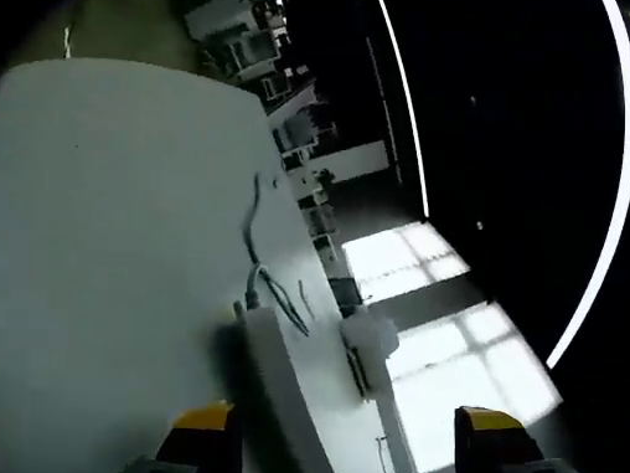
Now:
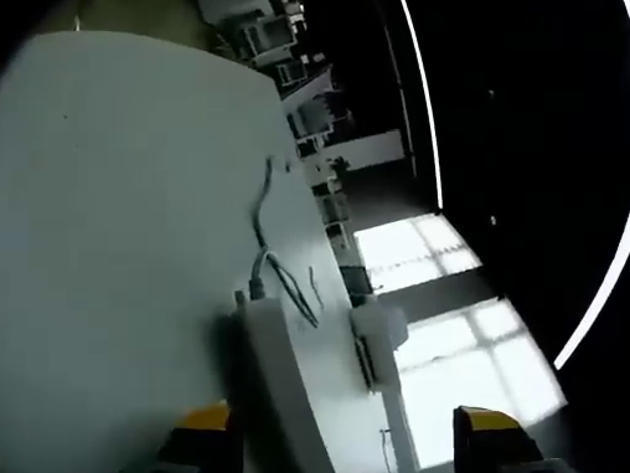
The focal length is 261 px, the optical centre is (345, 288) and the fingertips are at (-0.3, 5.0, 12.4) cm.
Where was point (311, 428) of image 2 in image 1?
[311, 434]
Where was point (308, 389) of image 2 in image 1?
[305, 396]
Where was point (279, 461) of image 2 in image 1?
[280, 464]
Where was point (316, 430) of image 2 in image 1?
[316, 435]
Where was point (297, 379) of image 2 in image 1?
[295, 386]
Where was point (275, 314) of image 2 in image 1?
[271, 324]
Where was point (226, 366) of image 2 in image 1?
[227, 374]
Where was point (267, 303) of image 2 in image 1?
[262, 312]
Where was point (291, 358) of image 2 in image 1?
[289, 366]
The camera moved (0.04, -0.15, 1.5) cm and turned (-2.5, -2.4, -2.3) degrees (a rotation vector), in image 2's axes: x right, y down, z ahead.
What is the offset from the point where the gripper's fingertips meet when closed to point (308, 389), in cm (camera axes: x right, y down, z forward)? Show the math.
In image 1: (305, 396)
Lens distortion: small
Without the rotation = (305, 396) rotated by (2.5, 2.4, 2.3) degrees = (313, 381)
Parallax in y = 381 - 389 = -8 px, too small to triangulate
Depth ≈ 31.7 cm
Right of the camera ≈ -4.8 cm
Down from the camera ≈ 13.0 cm
Offset = (right, down, depth) - fingertips = (-4.8, 13.0, 31.7) - (-0.3, 5.0, 12.4) = (-4.5, 8.0, 19.3) cm
Between the fingers? no
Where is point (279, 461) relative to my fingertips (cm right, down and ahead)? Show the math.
In image 1: (280, 464)
Lens distortion: too large to triangulate
Depth ≈ 17.6 cm
Right of the camera ≈ -5.4 cm
Down from the camera ≈ 14.3 cm
Offset = (right, down, depth) - fingertips = (-5.4, 14.3, 17.6) - (-0.3, 5.0, 12.4) = (-5.1, 9.3, 5.2) cm
Between the fingers? no
